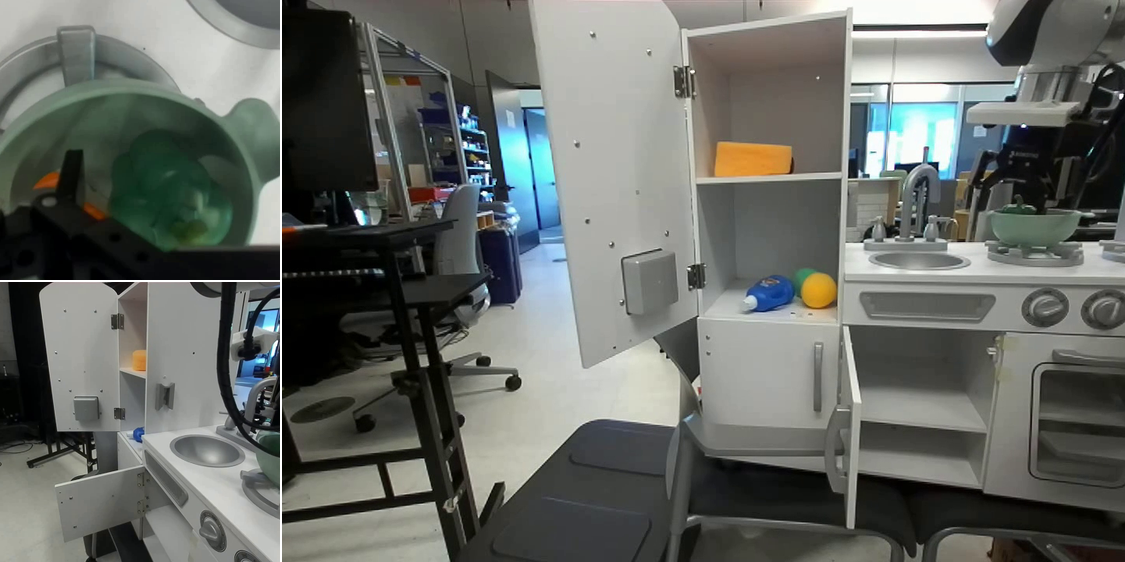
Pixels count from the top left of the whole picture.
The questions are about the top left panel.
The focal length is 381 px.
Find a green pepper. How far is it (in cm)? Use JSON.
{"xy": [158, 186], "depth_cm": 14.9}
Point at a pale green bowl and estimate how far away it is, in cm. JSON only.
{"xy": [121, 86], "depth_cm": 13.3}
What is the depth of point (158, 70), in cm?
20.4
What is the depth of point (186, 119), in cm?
16.7
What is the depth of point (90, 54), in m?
0.181
